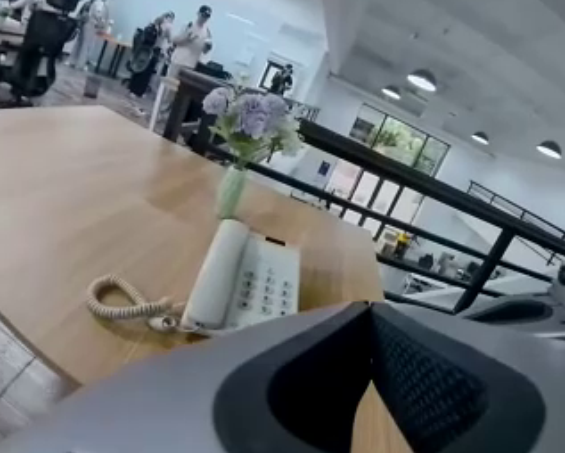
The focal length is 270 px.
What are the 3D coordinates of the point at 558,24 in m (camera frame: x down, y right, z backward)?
(-2.490, 3.314, -1.570)

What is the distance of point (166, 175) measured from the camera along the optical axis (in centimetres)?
76.9

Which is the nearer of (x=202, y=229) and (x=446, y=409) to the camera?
(x=446, y=409)

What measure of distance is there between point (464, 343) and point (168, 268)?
1.577ft

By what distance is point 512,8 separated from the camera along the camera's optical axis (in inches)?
73.42

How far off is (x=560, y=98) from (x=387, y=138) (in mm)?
3828

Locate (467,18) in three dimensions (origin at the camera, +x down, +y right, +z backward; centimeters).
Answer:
(-300.8, 252.2, -252.2)

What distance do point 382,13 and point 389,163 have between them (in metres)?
4.300

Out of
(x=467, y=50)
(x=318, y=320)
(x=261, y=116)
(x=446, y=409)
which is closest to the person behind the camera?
(x=446, y=409)

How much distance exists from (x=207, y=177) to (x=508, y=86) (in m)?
5.407

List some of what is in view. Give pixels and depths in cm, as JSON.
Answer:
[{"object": "telephone", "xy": [241, 279], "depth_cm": 45.3}]

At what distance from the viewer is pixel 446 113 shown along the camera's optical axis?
16.227 ft

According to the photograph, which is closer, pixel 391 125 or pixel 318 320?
pixel 318 320

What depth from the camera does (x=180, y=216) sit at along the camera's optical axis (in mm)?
628

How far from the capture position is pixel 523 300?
6.94 inches

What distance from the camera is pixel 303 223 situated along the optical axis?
820 millimetres

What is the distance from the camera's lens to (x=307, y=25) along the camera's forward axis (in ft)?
13.825

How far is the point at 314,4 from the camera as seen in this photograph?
3.901 metres
